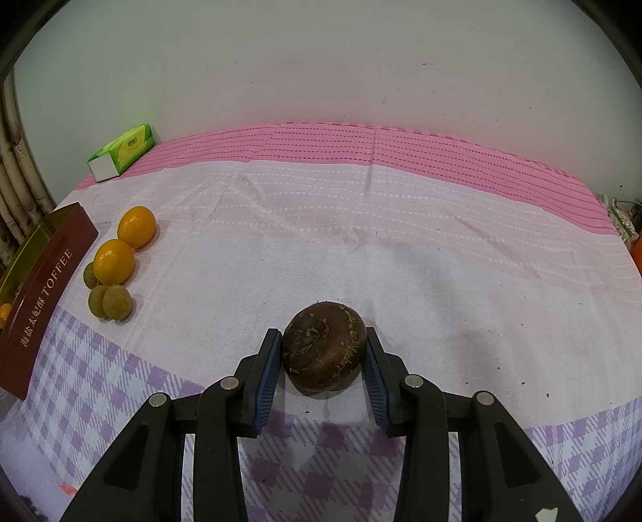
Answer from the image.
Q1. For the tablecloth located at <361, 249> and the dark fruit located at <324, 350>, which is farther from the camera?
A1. That would be the tablecloth.

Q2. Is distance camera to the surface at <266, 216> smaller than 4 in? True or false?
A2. False

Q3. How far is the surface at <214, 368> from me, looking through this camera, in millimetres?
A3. The surface at <214, 368> sits about 118 mm away.

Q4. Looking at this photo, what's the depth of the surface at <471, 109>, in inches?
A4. Approximately 10.5 in.

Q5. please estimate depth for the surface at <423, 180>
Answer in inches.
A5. Looks like 9.0 in.

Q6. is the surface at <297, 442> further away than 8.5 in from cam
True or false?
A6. False

